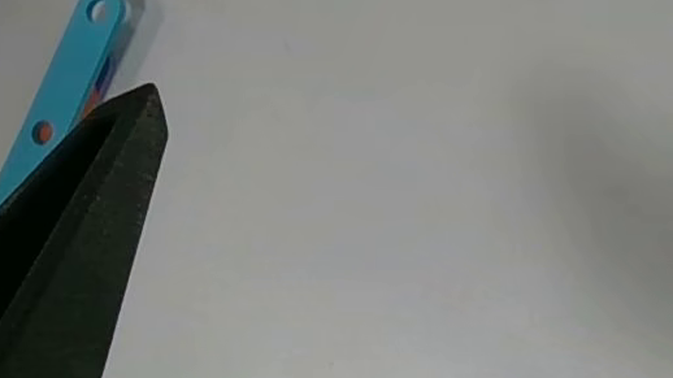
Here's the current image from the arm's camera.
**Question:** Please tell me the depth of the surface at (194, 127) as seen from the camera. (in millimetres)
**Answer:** 316 mm

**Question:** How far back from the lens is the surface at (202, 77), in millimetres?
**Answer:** 317 mm

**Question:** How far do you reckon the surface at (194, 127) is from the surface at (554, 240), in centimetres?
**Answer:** 14 cm

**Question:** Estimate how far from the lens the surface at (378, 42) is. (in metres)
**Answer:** 0.29 m

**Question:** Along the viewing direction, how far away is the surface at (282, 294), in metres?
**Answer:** 0.29 m

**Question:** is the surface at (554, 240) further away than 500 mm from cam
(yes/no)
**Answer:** no

